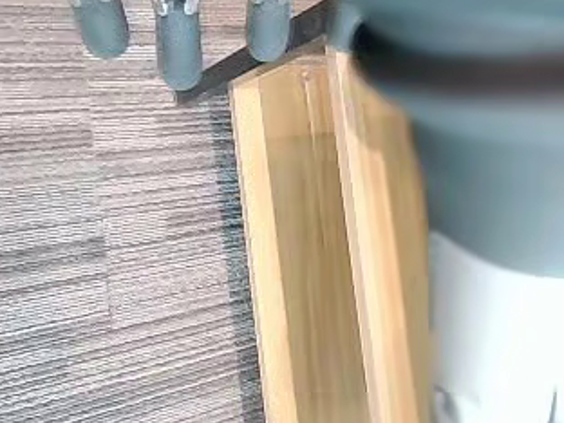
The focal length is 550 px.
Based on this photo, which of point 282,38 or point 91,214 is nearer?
point 282,38

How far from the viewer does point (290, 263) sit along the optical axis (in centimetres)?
55.5

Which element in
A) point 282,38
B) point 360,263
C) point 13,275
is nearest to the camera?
point 282,38

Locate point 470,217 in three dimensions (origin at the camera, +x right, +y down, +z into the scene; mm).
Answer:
(24, 0, 76)

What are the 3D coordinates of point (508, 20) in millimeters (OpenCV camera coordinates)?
(22, -19, 55)

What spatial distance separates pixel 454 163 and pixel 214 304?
0.577 metres

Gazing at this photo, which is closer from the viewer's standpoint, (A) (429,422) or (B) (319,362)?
(A) (429,422)

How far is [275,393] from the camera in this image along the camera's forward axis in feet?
1.842

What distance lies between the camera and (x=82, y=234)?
1.793 ft

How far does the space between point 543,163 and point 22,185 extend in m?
0.532

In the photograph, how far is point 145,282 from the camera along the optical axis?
58.5 cm

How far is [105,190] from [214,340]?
21.1cm

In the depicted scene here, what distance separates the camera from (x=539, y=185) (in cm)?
6.7

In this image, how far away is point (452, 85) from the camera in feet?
0.211

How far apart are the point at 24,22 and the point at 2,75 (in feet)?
0.194

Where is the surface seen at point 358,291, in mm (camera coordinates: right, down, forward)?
(51, 54, 395)

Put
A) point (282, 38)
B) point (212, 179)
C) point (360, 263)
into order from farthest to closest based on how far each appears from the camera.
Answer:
1. point (212, 179)
2. point (360, 263)
3. point (282, 38)

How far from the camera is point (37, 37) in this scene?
51.3 cm

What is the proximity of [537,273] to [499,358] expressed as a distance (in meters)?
0.020

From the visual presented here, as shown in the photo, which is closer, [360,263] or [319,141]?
[360,263]

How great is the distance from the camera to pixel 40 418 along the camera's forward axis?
0.532 meters

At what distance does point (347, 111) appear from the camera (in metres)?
0.388

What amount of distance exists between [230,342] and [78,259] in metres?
0.203
